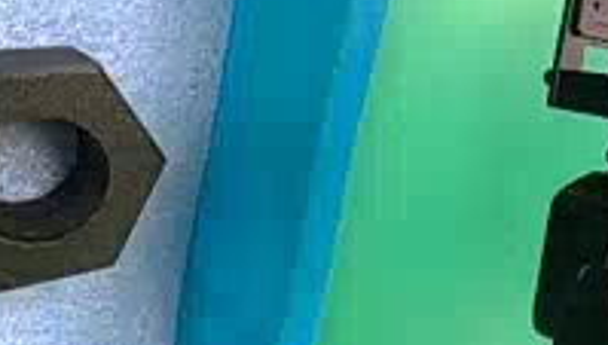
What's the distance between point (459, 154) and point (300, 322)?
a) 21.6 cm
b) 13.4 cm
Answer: a)
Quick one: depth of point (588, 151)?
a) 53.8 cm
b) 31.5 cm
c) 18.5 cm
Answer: a)
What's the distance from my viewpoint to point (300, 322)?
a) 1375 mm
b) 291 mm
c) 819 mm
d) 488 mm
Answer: b)
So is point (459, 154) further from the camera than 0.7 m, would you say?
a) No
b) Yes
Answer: a)
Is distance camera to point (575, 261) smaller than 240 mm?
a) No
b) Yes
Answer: b)
